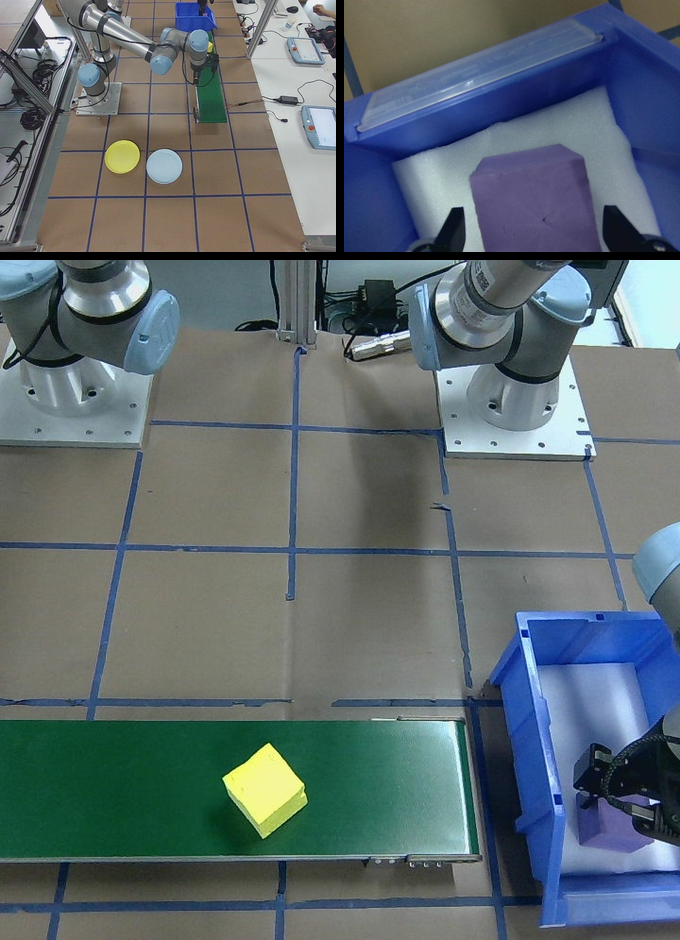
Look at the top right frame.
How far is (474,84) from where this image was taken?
0.145 m

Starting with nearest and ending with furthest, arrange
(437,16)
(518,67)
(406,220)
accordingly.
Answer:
(518,67), (406,220), (437,16)

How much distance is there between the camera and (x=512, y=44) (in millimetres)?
161

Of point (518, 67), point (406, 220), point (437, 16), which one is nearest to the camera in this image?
point (518, 67)

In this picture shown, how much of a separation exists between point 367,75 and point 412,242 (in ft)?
0.481

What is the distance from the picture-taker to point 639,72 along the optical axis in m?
0.136

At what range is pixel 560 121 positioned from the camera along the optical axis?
0.180m

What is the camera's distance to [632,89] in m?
0.149

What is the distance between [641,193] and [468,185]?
0.424ft

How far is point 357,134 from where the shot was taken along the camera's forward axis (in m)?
0.144

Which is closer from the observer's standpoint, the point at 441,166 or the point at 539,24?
the point at 441,166

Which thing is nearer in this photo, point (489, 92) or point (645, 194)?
point (489, 92)

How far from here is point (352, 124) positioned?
14.5cm

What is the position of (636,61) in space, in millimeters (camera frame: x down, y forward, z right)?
(-36, 135, 68)

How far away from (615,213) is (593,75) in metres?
0.090

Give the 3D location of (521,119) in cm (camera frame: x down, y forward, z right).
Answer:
(-0.5, 18.1, 0.5)

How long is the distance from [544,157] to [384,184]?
0.111 metres

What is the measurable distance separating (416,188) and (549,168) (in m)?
0.111

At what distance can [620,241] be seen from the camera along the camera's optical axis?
0.397ft

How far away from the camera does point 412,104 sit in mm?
146

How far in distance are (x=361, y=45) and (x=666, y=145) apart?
0.816 feet

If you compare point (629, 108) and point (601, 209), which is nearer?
point (629, 108)

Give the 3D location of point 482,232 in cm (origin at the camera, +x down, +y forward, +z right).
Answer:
(5.2, 12.0, -1.5)
